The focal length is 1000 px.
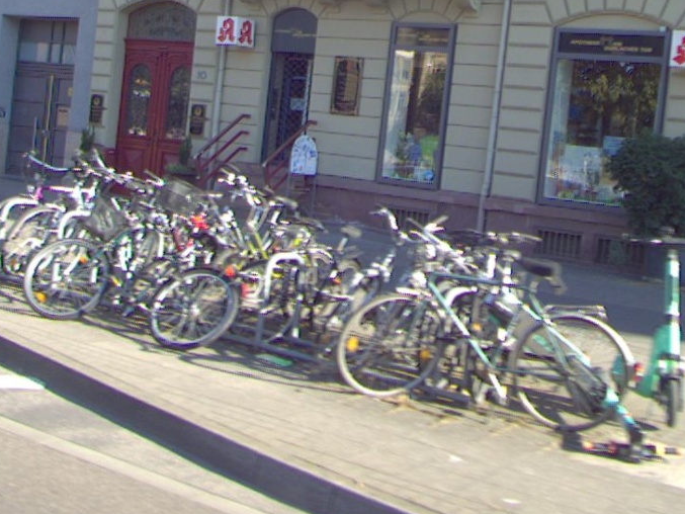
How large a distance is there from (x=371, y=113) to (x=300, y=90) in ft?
14.6

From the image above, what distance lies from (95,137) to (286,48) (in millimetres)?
4884

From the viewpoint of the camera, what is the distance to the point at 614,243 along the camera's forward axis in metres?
14.8

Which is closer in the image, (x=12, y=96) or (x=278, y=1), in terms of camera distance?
(x=278, y=1)

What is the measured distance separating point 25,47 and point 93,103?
3.60 meters

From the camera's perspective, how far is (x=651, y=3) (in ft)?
48.8

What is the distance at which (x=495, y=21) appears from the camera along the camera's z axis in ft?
53.6

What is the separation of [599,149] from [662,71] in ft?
5.91

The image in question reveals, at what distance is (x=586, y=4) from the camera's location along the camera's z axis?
15414 mm

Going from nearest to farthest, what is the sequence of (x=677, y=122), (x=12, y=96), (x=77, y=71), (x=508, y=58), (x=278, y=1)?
(x=677, y=122), (x=508, y=58), (x=278, y=1), (x=77, y=71), (x=12, y=96)

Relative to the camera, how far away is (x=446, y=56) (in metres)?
17.3

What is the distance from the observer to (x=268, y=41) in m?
18.8

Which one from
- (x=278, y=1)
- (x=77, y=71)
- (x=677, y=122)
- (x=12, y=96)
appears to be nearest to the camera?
(x=677, y=122)

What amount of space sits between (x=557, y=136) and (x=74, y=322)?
10.6 metres

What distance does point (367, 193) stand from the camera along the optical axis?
58.1ft

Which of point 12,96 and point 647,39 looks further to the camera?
point 12,96

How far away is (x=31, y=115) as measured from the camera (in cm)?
2313

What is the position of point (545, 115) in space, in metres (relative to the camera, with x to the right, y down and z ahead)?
(3.29, -2.21, 15.91)

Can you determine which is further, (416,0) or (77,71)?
(77,71)

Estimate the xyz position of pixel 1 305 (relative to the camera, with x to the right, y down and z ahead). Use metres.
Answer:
(-2.60, 0.34, 7.68)

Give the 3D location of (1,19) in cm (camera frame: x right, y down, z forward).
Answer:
(-787, -530, 2282)

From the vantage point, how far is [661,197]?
1421 centimetres

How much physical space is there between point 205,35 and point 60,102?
5.03m
